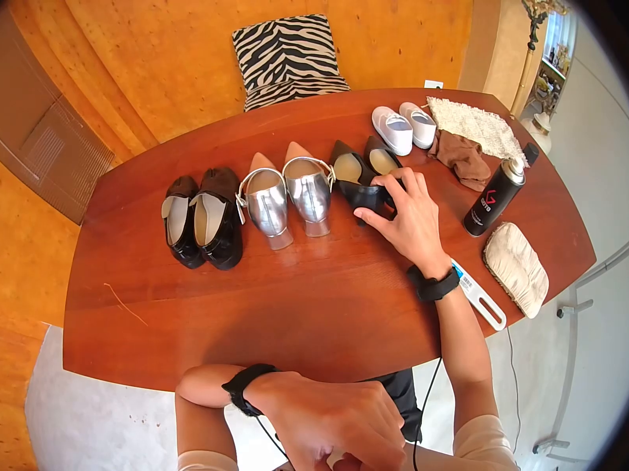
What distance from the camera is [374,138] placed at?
1.721 ft

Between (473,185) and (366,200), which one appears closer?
(366,200)

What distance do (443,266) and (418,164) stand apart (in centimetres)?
30.4

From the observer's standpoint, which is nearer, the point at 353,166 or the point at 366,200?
the point at 366,200

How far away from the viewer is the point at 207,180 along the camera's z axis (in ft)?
1.630

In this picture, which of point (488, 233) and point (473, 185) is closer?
point (488, 233)

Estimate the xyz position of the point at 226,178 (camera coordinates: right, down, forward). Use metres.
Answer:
(-0.191, -0.127, 0.499)

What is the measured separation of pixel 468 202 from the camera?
0.452m

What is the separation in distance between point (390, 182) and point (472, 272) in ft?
0.813

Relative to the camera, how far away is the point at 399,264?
408mm

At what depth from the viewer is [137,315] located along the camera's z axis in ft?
1.309

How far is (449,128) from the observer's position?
1.827 feet

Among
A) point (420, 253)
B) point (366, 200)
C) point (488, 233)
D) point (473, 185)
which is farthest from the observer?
point (473, 185)

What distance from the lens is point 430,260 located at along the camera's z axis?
1.002 ft

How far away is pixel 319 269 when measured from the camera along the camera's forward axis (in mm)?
421

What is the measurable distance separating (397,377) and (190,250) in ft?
1.653

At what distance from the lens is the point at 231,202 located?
44.5cm

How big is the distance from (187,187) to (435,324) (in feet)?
1.908

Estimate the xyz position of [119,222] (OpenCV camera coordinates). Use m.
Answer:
(-0.566, -0.047, 0.538)

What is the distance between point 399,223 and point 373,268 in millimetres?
114

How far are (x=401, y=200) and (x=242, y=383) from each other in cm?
28.8

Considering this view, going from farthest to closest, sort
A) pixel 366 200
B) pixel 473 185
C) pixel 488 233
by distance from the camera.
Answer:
pixel 473 185, pixel 488 233, pixel 366 200

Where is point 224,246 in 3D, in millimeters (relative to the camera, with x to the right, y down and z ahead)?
(-160, 19, 411)
